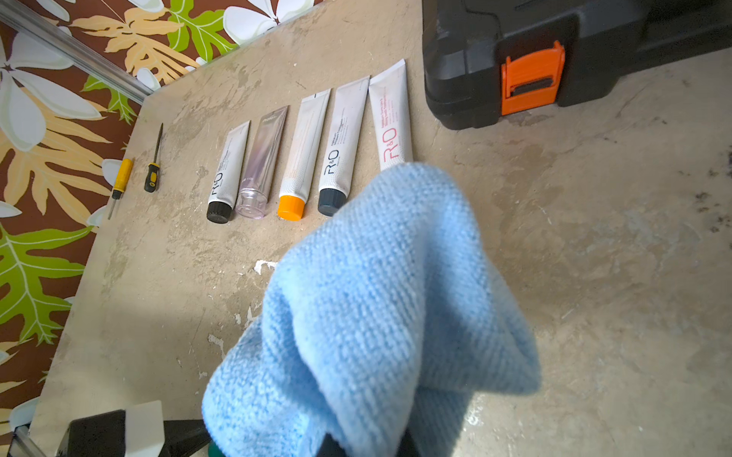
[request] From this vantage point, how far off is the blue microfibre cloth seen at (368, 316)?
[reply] About 6.3 centimetres from the camera.
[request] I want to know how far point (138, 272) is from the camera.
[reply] 45.2 centimetres or so.
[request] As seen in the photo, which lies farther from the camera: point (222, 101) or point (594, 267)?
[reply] My answer is point (222, 101).
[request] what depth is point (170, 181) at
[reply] Estimated at 48.6 centimetres.
